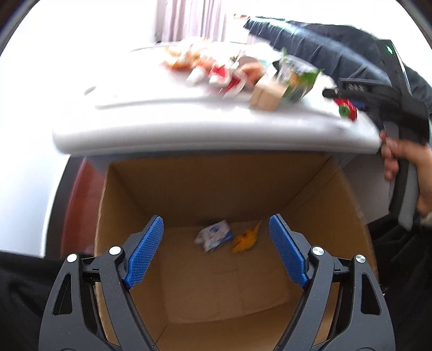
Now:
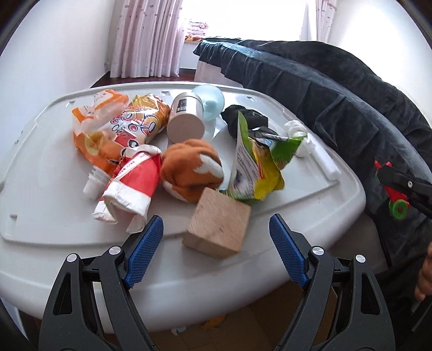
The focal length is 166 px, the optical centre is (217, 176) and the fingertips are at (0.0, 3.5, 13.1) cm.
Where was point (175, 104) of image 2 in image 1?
[240, 52]
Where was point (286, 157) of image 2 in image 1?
[309, 82]
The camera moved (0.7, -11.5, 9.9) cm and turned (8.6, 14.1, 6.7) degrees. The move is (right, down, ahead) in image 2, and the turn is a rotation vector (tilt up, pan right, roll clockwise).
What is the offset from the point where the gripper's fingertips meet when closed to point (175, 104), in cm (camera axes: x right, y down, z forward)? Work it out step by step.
Same point in image 1: (240, 52)
Lens distortion: too large to triangulate
Depth ≈ 20.3 cm
Right of the camera ≈ -5.6 cm
Down from the camera ≈ -9.6 cm
From the fingertips = (right, down, depth) - fingertips = (-5.6, -9.6, 20.3) - (0.0, 3.5, 13.1) = (-5.6, -13.1, 7.2) cm
Would the fingertips close on that exact spot? no
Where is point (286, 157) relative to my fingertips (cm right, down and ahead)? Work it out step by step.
Same point in image 1: (309, 82)
Lens distortion: too large to triangulate
Depth ≈ 16.1 cm
Right of the camera ≈ 7.2 cm
Down from the camera ≈ -1.9 cm
From the fingertips = (right, down, depth) - fingertips = (7.2, -1.9, 16.1) - (0.0, 3.5, 13.1) = (7.2, -5.4, 3.0) cm
Would the fingertips close on that exact spot? no
